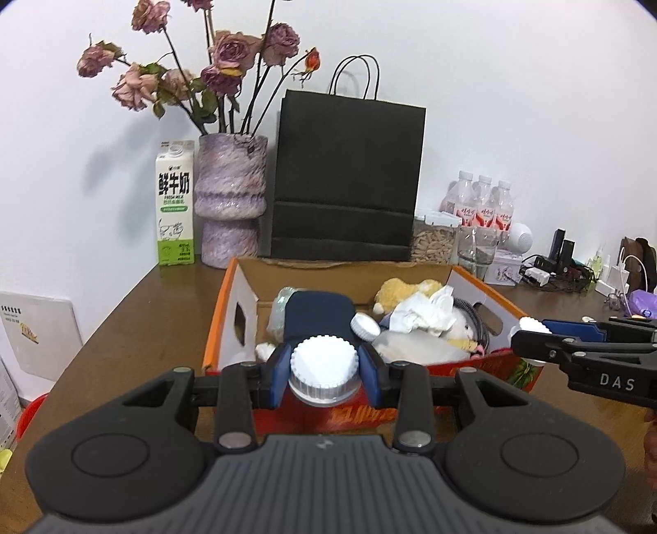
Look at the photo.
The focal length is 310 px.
which one is more distant the cardboard box at x=230, y=316 or the point at x=164, y=243
Options: the point at x=164, y=243 | the cardboard box at x=230, y=316
the point at x=164, y=243
Given the point at x=382, y=135 and the point at x=407, y=503, return the one farther from the camera.
Options: the point at x=382, y=135 | the point at x=407, y=503
the point at x=382, y=135
How far from the camera would you say the point at x=231, y=354 is?
Options: 6 cm | 24 cm | 3 cm | 11 cm
24 cm
Which object lies further away from the lens, the point at x=172, y=102 or the point at x=393, y=97?
Options: the point at x=393, y=97 | the point at x=172, y=102
the point at x=393, y=97
what depth is the point at x=90, y=100 at
Options: 69 cm | 46 cm
46 cm
Could you work out the distance between the cardboard box at x=230, y=316 and the point at x=407, y=503?
Options: 48 cm | 25 cm
25 cm
